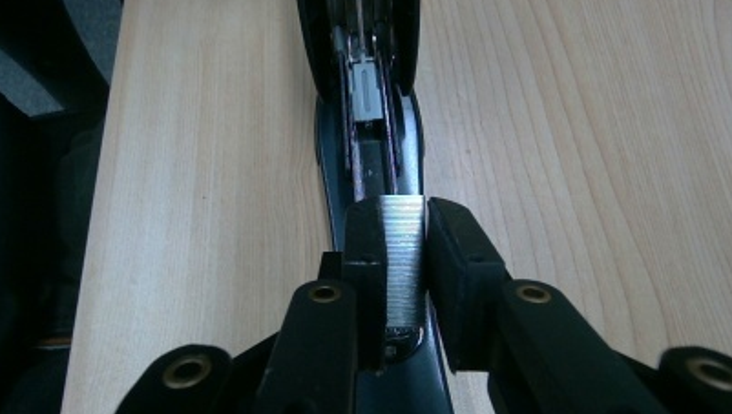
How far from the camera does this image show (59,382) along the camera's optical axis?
236mm

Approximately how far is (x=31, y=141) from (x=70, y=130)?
57mm

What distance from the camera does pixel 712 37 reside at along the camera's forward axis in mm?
221

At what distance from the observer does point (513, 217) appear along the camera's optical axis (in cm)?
19.1

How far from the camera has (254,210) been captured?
19.8cm

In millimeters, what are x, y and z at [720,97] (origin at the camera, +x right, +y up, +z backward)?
(189, 58, -208)

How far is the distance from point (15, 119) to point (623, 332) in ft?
1.359

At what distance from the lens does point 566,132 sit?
20.5 cm

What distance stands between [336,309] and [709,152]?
226mm

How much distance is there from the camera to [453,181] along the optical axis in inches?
7.83

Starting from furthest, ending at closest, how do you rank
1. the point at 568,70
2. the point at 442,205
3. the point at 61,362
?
the point at 61,362 → the point at 568,70 → the point at 442,205

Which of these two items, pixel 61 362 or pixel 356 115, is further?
pixel 61 362

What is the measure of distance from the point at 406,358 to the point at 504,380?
9.1cm

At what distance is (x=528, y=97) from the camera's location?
0.213 meters

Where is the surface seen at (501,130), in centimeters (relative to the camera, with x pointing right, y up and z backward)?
(7.1, 4.0, -20.7)

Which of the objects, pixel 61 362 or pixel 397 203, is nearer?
pixel 397 203

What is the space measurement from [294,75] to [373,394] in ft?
0.554

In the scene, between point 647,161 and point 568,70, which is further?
point 568,70

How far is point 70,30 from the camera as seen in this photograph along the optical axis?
36.2cm

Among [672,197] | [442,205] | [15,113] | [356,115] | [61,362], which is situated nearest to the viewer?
[442,205]

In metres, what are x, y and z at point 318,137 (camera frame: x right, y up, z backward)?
(-0.023, 0.034, -0.192)

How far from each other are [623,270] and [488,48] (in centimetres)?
13.7

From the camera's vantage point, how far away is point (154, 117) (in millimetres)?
218
